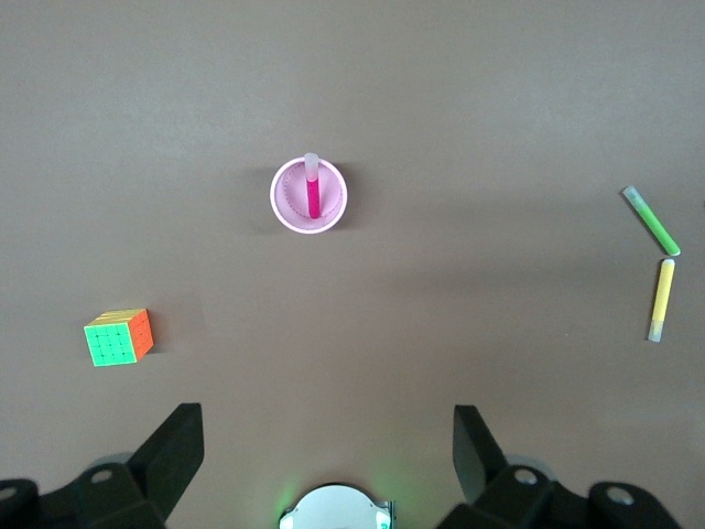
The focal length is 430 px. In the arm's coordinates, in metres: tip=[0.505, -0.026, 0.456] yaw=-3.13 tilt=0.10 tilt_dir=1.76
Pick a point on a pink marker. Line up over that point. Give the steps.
Pink marker: pixel (312, 159)
Where the gripper would land: (343, 254)
Error right in the picture ≈ -0.031 m
Error up in the picture ≈ 0.125 m
Picture right, in the arm's axes = (cos(yaw), sin(yaw)) = (cos(-3.13), sin(-3.13)) = (-1.000, -0.012)
Picture up, in the arm's axes = (-sin(yaw), cos(yaw)) = (0.012, -1.000)
Move = error right × picture right + error up × picture up = -0.031 × (-1.000, -0.012) + 0.125 × (0.012, -1.000) = (0.033, -0.125) m
New position = tip + move = (0.505, -0.026) + (0.033, -0.125) = (0.538, -0.151) m
Length of the move = √(0.033² + (-0.125)²) = 0.129 m
Lined up already (within 0.02 m)? 0.129 ≥ 0.02, so no
